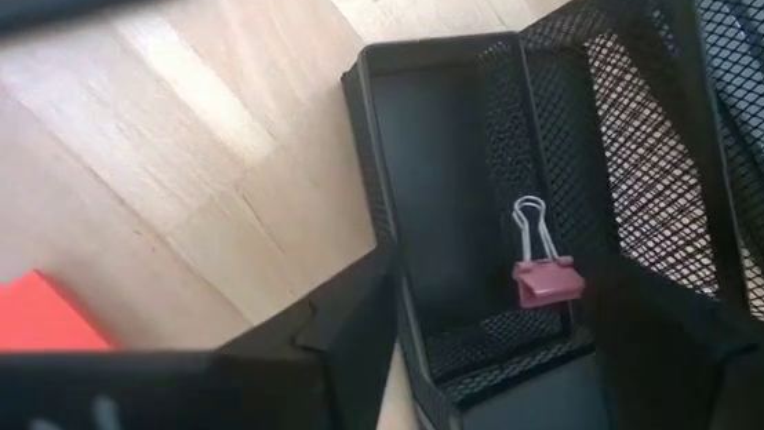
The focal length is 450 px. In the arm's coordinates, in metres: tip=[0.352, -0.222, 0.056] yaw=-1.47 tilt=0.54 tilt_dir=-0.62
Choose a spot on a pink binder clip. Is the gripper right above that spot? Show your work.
Pink binder clip: pixel (546, 277)
Where the gripper would land: (483, 268)
Gap right in the image ≈ 0.008 m
Gap up in the image ≈ -0.001 m
Image right, in the arm's axes = (cos(yaw), sin(yaw)) = (cos(-1.47), sin(-1.47)) = (0.101, -0.995)
Image up, in the arm's axes = (-sin(yaw), cos(yaw)) = (0.995, 0.101)
Move = gap right × image right + gap up × image up = 0.008 × (0.101, -0.995) + (-0.001) × (0.995, 0.101) = (0.000, -0.008) m
Target = tip + move = (0.352, -0.222) + (0.000, -0.008) = (0.352, -0.230) m
Distance to move = √(0.000² + (-0.008)²) = 0.008 m
Lined up (within 0.02 m)? 0.008 < 0.02, so yes
